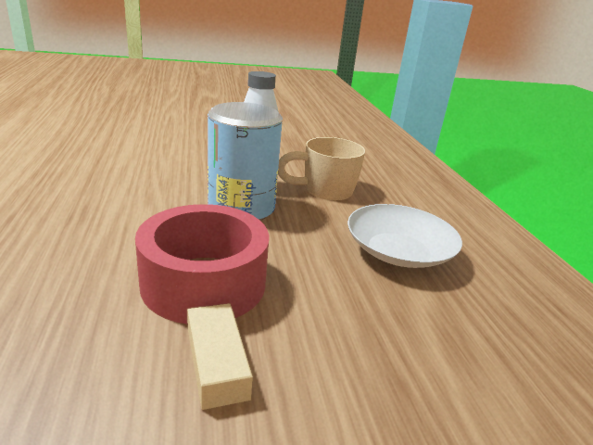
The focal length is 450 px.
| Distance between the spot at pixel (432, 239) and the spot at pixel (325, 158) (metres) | 0.149 m |
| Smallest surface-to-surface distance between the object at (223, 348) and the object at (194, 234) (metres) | 0.004 m |
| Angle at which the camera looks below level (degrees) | 29 deg |
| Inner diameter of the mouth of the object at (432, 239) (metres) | 0.108 m |
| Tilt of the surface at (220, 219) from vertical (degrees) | 0 deg |
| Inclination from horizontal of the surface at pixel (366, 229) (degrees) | 34 deg |
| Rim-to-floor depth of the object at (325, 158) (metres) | 0.054 m |
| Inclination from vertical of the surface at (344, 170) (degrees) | 3 deg |
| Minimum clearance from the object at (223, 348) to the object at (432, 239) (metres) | 0.141 m |
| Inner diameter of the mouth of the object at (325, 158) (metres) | 0.069 m |
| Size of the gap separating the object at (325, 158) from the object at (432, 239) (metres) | 0.062 m |
